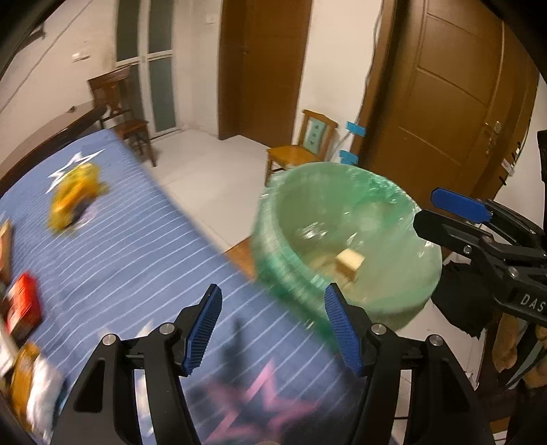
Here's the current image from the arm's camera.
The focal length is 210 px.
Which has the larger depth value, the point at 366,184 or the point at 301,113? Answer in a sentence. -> The point at 301,113 is farther.
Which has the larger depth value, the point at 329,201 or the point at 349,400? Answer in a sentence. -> The point at 329,201 is farther.
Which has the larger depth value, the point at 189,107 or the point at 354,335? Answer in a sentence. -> The point at 189,107 is farther.
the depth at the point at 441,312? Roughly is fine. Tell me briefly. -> About 818 mm.
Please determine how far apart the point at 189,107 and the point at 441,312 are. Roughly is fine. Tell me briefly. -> About 2845 mm apart.
